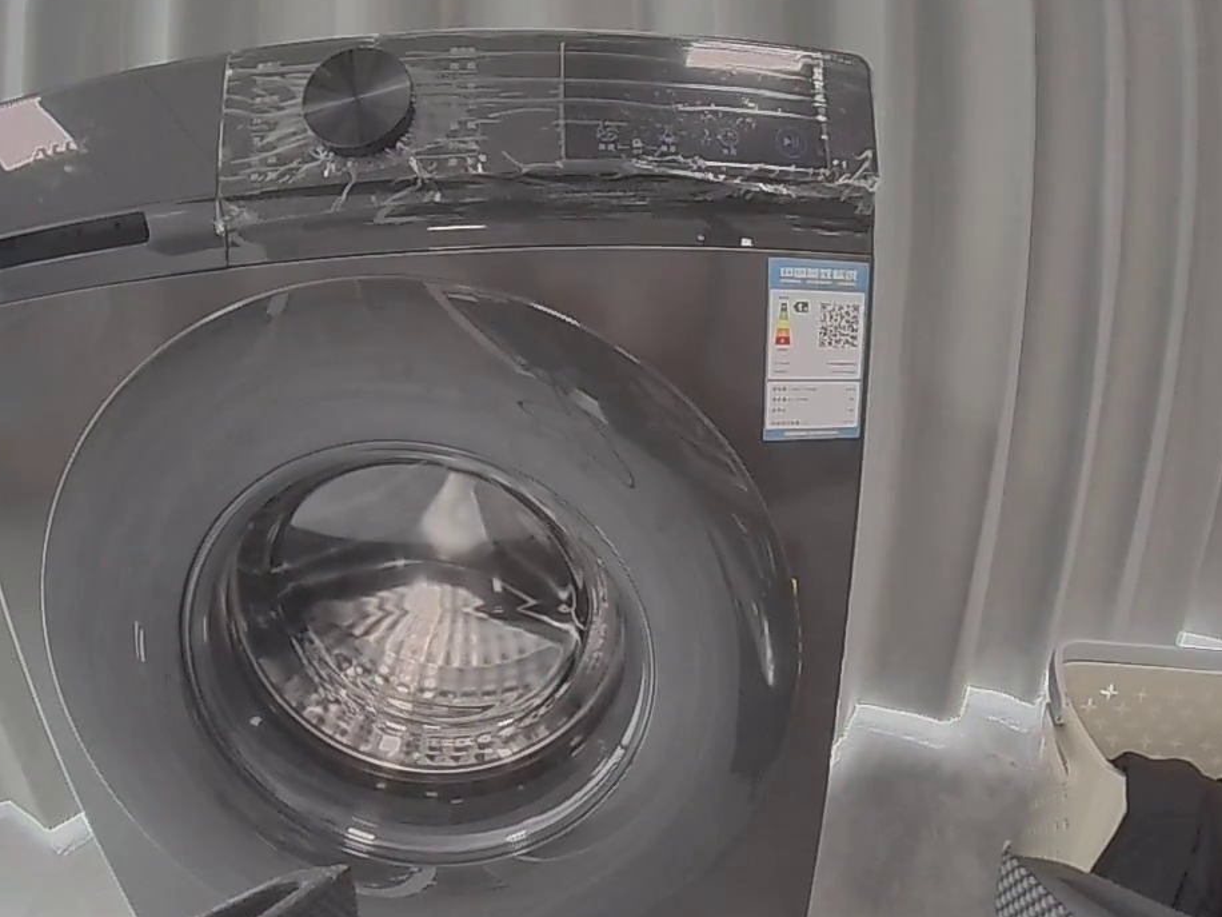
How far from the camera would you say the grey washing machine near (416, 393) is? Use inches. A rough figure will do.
14
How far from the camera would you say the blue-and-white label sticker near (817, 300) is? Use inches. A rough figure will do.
16
